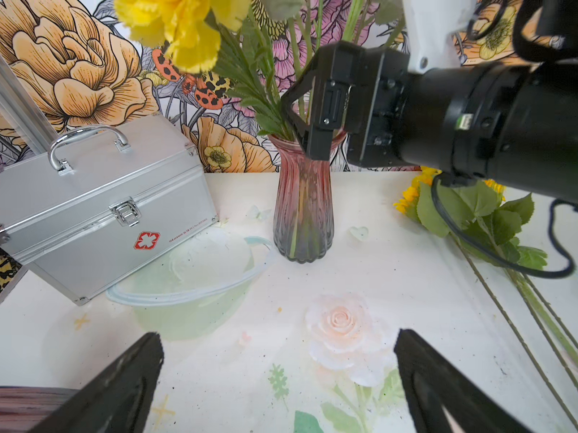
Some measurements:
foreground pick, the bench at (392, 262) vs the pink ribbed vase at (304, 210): the pink ribbed vase
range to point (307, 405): 11 inches
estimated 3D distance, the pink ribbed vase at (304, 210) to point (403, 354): 10 inches
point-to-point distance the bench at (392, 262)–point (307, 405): 9 inches
